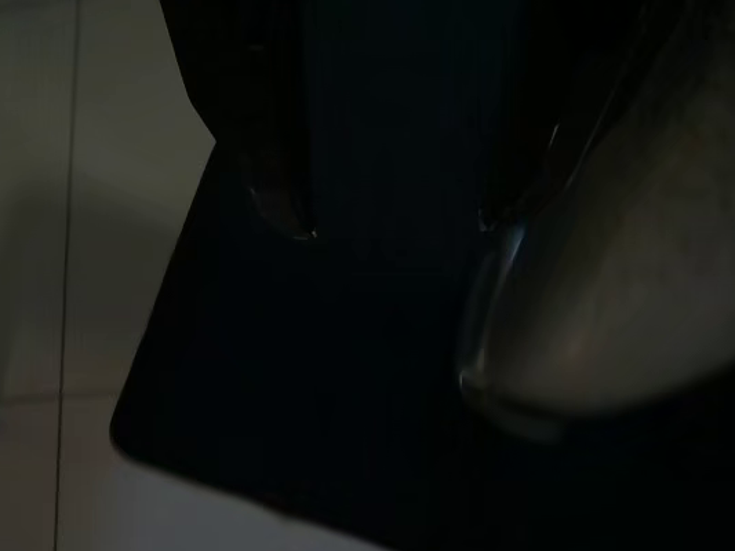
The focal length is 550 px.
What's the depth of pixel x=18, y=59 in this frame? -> Roughly 0.864 m from the viewpoint.
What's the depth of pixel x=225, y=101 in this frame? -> Roughly 0.072 m from the viewpoint.
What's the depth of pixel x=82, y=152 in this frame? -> Roughly 0.819 m from the viewpoint.
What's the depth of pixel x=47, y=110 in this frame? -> Roughly 0.839 m from the viewpoint.
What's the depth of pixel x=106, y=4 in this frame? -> Roughly 0.875 m from the viewpoint.
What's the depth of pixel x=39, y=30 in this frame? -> Roughly 0.874 m from the viewpoint.
